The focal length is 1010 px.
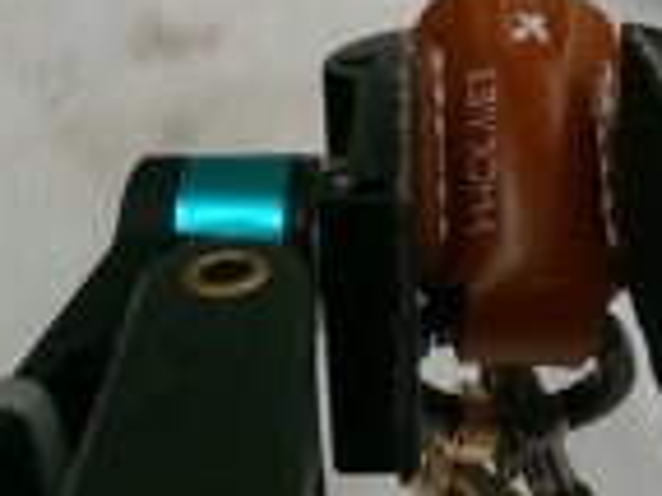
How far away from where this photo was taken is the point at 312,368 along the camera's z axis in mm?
69

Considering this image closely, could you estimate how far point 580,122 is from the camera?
110 mm

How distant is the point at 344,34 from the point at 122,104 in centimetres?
5.8

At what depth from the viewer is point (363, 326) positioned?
8.9 cm

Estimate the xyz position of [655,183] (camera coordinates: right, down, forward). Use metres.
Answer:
(0.032, -0.006, 0.096)

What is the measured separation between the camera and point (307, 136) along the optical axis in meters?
0.235

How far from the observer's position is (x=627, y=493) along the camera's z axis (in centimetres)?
18.7

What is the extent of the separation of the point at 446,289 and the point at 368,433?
0.021 m

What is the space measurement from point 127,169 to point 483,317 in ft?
0.453

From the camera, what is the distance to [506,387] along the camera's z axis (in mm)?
128

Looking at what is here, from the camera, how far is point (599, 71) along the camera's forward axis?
0.372 feet

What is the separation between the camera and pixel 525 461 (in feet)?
0.424

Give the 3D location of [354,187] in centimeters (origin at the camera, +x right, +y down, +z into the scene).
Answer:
(0.2, -0.5, 8.7)

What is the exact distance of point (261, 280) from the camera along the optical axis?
0.249 feet

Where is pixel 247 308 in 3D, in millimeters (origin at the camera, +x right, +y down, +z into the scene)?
(-6, 4, 73)

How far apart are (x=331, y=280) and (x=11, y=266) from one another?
0.141 m
